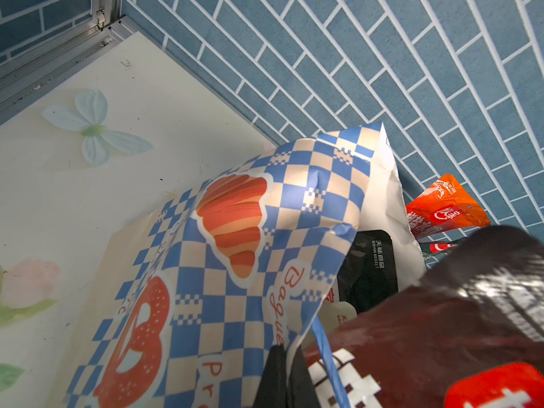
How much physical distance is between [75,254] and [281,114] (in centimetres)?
43.1

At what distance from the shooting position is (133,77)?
0.411 meters

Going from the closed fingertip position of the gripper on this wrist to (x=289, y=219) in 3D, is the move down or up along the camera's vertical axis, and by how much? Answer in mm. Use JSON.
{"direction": "up", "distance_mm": 47}

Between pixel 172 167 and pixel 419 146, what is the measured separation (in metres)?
0.515

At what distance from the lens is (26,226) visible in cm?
25.9

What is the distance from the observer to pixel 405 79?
0.417 metres

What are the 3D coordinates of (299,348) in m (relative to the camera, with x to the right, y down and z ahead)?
(0.010, 0.050, 0.082)

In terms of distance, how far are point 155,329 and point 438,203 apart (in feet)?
1.445

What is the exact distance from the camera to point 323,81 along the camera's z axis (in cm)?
46.1

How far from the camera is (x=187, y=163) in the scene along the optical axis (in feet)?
1.314

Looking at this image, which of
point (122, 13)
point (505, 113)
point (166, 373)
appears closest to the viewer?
point (166, 373)

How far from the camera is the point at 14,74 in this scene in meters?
0.340

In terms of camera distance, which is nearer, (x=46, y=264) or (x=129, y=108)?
(x=46, y=264)

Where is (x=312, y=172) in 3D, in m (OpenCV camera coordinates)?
(0.024, -0.017, 0.133)

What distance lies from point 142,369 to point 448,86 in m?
0.561

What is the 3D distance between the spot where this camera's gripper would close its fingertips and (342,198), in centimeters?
7.6

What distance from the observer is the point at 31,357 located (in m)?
0.223

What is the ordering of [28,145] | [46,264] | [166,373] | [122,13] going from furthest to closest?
[122,13]
[28,145]
[46,264]
[166,373]

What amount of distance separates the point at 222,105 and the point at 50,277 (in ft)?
1.261

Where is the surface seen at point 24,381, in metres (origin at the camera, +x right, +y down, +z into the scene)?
(-0.225, 0.152, 0.214)

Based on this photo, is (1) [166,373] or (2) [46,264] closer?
(1) [166,373]

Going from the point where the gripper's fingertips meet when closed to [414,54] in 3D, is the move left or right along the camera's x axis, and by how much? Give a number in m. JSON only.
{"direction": "right", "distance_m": 0.239}

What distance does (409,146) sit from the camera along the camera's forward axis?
1.671 ft

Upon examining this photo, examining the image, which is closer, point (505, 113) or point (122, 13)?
point (505, 113)

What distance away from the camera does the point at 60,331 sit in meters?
0.240

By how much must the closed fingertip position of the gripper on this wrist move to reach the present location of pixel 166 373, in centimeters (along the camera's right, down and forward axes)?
(-5.2, 1.4, 0.8)

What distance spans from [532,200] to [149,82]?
0.900m
